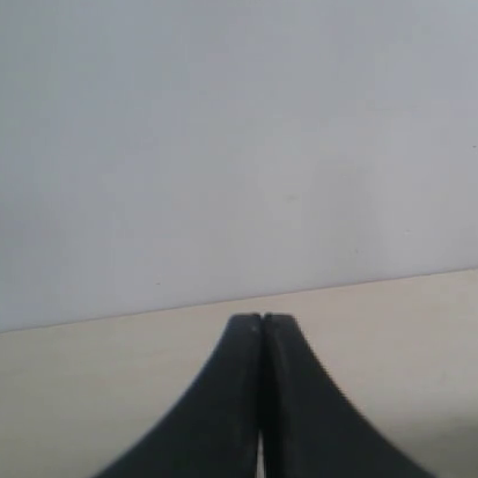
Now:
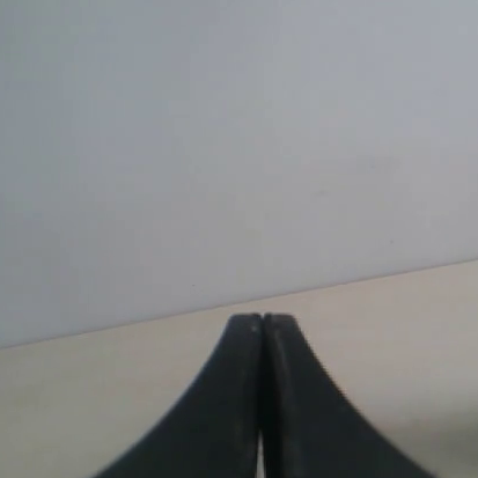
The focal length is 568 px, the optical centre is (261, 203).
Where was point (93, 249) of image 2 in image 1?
[55, 243]
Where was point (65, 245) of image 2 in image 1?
[26, 238]
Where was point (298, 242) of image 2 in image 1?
[264, 247]
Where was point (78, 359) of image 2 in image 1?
[33, 355]
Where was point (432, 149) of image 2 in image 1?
[401, 164]
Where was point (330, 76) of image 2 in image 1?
[306, 85]
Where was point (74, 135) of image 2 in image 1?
[43, 126]
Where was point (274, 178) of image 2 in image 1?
[245, 182]
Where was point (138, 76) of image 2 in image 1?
[113, 71]
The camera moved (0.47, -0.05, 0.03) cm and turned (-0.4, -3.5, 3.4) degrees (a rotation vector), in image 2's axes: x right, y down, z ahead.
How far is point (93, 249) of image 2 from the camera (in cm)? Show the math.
In image 1: (55, 243)
Lens distortion: small
With the camera's turn undone = (55, 243) rotated by (0.4, 3.5, -3.4) degrees = (96, 249)
Shift in x = 96 - 93 = 3 px, too small to triangulate
Estimated depth ~ 69.5 cm
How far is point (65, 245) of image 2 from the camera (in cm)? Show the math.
In image 1: (26, 238)
Lens distortion: small
With the camera's turn undone = (26, 238) rotated by (0.4, 3.5, -3.4) degrees = (68, 246)
Shift in x = 68 - 65 = 3 px, too small to triangulate
Estimated depth ~ 69.1 cm
